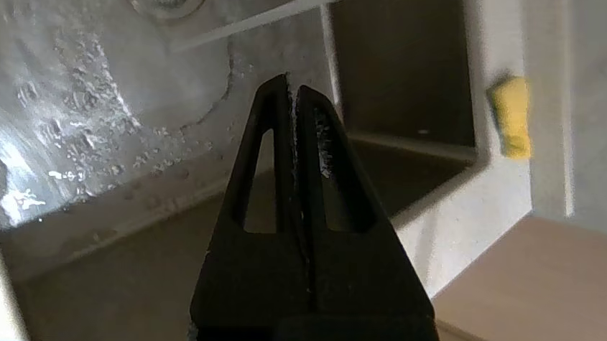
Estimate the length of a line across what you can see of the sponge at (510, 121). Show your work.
Physical size: about 9.7 cm
Edge pixels: (507, 78), (513, 158)
Size in pixels = sqrt((513 - 507)^2 + (158 - 78)^2) = 80 px
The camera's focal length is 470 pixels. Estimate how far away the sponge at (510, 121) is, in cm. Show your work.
Distance from the camera = focal length * physical size / size in pixels = 470 * 9.7 / 80 = 57.0 cm
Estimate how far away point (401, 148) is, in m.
0.642
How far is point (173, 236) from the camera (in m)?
0.510
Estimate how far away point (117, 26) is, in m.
0.526
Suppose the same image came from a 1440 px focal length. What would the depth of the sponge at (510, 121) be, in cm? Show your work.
Distance from the camera = focal length * physical size / size in pixels = 1440 * 9.7 / 80 = 174.6 cm
